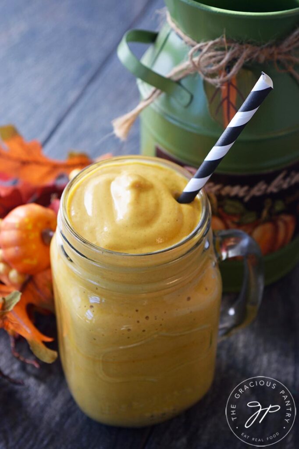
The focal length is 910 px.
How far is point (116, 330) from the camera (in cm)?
43.1
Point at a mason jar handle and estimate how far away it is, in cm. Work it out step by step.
Pixel: (250, 279)
Endpoints: (239, 230), (243, 326)
Span in pixels = √((243 − 239)² + (326 − 230)²) = 96 px
Actual span ≈ 5.2 cm
Distance from the camera = focal length × actual span ÷ span in pixels = 910 × 5.2 ÷ 96 = 49.3 cm
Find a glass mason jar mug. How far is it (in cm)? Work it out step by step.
Pixel: (145, 315)
Endpoints: (87, 412), (208, 201)
Span in pixels = √((208 − 87)² + (412 − 201)²) = 243 px
Actual span ≈ 11.9 cm
Distance from the camera = focal length × actual span ÷ span in pixels = 910 × 11.9 ÷ 243 = 44.6 cm
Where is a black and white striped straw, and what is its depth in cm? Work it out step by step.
Pixel: (227, 138)
Endpoints: (183, 202), (269, 77)
Span in pixels = √((269 − 183)² + (202 − 77)²) = 152 px
Actual span ≈ 7.1 cm
Distance from the camera = focal length × actual span ÷ span in pixels = 910 × 7.1 ÷ 152 = 42.5 cm
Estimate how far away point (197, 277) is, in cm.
44.3
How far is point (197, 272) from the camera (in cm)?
44.2
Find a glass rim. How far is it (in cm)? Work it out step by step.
Pixel: (132, 255)
Endpoints: (59, 208), (208, 208)
Span in pixels = 208 − 59 = 149 px
Actual span ≈ 7.2 cm
Distance from the camera = focal length × actual span ÷ span in pixels = 910 × 7.2 ÷ 149 = 44.0 cm
